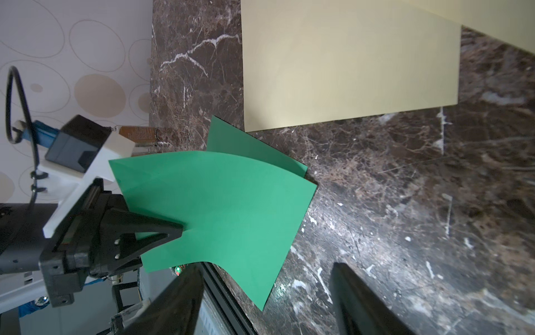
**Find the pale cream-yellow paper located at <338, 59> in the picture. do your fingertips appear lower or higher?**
Lower.

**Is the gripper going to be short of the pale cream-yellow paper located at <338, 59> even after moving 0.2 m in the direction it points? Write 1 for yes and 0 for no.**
0

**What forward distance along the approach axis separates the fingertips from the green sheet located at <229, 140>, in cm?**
Approx. 20 cm.

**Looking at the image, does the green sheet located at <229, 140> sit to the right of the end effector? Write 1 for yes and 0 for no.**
0

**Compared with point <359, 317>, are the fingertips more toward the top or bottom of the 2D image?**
Top.

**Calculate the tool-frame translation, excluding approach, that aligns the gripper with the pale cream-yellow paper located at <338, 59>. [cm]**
Right by 6 cm / up by 9 cm.

